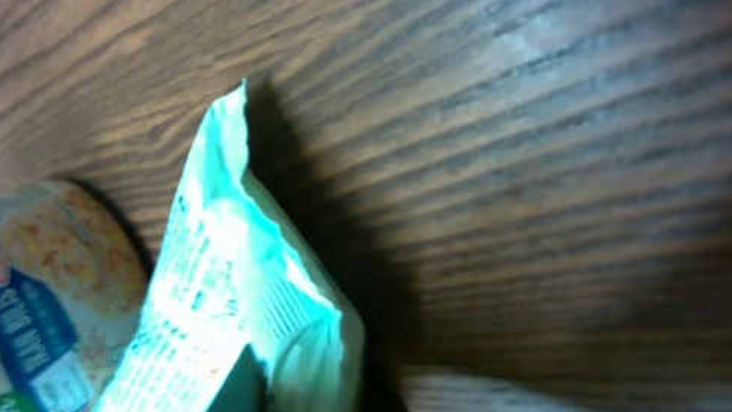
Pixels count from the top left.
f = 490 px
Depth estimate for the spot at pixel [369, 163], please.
8.6 centimeters
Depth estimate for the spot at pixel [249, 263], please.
8.9 centimeters
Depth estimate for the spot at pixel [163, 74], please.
10.3 centimeters
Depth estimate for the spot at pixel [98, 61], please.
11.3 centimeters
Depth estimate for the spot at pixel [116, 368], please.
12.6 centimeters
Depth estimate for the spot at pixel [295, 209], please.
9.9 centimeters
